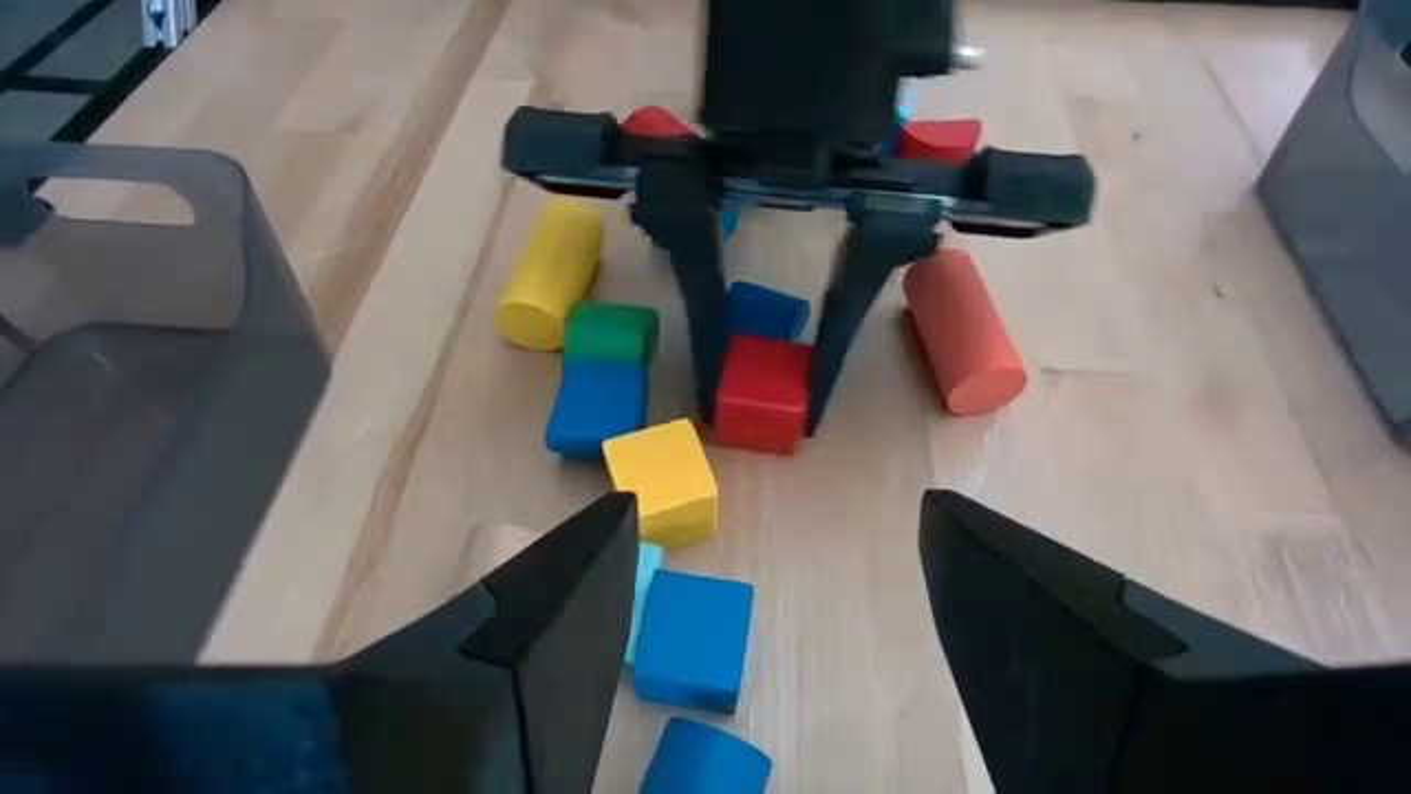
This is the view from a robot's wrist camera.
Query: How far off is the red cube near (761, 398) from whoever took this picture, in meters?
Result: 0.238 m
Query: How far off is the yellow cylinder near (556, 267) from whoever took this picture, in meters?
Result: 0.278 m
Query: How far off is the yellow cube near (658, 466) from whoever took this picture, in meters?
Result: 0.223 m
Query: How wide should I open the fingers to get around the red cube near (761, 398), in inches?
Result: 1.2 in
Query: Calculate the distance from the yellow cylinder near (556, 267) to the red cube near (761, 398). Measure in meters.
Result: 0.100 m
